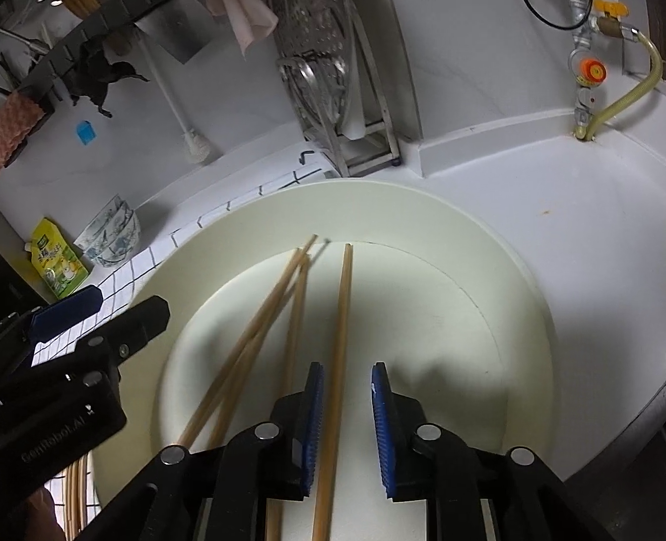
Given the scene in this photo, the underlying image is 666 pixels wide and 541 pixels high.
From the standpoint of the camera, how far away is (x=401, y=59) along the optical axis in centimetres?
25.9

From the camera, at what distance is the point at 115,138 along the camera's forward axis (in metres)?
0.415

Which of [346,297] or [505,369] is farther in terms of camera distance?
[346,297]

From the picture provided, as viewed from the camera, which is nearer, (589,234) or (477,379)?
(477,379)

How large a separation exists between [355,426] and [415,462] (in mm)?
99

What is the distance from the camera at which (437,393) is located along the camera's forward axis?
0.156m

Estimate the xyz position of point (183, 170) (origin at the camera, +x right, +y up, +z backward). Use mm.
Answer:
(-281, 195, -509)

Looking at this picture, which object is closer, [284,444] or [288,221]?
[284,444]

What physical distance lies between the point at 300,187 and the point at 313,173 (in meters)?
0.128

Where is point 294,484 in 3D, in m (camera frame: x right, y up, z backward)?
(-0.010, -0.052, -0.061)

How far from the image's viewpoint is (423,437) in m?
0.071

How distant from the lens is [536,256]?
0.221 meters

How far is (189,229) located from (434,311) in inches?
13.34

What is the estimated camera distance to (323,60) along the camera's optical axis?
0.911ft

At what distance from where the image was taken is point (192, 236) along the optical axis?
0.801 feet

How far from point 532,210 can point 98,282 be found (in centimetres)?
70.0

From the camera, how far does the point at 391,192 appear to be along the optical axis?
207 mm

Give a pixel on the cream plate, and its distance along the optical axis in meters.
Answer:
(519, 313), 0.132 meters
